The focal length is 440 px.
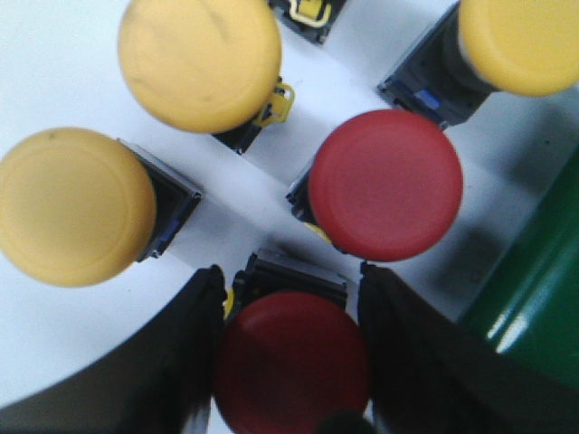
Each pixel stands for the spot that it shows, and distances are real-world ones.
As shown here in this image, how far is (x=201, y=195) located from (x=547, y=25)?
121mm

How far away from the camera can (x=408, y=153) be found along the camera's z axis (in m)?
0.11

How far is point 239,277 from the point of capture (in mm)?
143

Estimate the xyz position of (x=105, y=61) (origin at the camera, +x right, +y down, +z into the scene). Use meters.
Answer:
(-0.073, -0.053, 0.175)

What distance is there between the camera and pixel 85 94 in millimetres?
175

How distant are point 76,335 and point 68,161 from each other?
0.347 ft

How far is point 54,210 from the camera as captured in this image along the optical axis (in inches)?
4.07

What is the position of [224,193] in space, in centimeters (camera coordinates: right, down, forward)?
(-2.7, -0.1, 18.1)

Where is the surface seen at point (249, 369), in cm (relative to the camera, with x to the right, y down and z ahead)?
(-1.0, 4.0, 10.4)

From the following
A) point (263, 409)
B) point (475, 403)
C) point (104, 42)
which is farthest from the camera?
point (104, 42)

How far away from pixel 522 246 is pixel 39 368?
0.599 feet

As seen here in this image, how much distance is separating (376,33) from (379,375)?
133 millimetres

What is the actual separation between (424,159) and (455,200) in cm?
1.3

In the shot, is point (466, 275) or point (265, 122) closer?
point (265, 122)

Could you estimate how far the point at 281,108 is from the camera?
5.66 inches

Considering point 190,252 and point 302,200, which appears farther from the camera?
point 190,252

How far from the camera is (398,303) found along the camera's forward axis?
0.10 m

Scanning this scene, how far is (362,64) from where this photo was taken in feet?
0.60

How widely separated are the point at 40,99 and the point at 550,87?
17.4 centimetres

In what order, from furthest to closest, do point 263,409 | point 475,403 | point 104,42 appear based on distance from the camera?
point 104,42, point 263,409, point 475,403

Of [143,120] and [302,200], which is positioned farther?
[143,120]

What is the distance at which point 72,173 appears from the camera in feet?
0.34

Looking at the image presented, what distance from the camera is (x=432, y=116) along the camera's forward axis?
0.536ft
